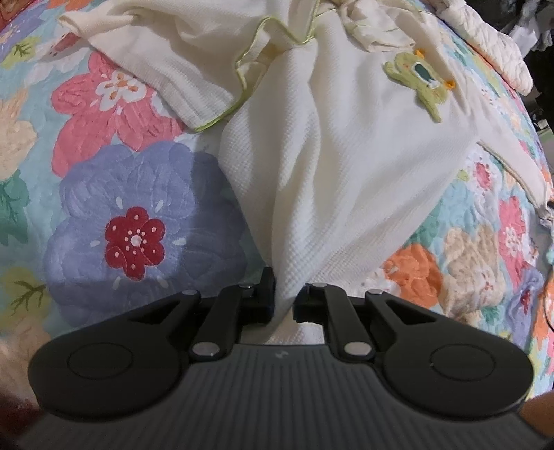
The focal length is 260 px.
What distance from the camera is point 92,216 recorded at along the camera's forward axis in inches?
6.22

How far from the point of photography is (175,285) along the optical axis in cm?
16.6

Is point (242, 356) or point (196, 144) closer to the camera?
point (242, 356)

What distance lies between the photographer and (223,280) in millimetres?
177

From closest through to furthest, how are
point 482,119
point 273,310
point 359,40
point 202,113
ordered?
point 273,310, point 202,113, point 359,40, point 482,119

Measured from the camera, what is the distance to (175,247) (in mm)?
173

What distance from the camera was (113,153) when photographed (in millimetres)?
172

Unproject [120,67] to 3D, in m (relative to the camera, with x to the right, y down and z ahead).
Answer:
(-0.165, -0.158, 0.187)

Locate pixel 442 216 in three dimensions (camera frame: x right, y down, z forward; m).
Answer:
(0.189, -0.007, 0.260)

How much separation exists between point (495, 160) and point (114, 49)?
0.625 meters

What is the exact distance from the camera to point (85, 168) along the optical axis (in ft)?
0.533

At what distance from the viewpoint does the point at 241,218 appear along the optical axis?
0.191 metres

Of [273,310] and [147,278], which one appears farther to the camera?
[147,278]

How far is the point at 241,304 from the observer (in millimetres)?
91

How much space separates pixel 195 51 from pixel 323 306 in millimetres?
254

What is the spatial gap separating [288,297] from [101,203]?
0.522 ft

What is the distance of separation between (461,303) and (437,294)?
43mm

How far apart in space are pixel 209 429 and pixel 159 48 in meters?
0.299

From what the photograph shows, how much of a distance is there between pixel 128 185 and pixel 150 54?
0.147m

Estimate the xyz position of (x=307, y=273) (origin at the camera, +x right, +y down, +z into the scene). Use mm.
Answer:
(12, 24, 119)

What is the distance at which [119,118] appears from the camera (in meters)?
0.178

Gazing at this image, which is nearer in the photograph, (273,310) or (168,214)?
(273,310)

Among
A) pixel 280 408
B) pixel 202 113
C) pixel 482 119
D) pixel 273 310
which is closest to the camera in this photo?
pixel 280 408
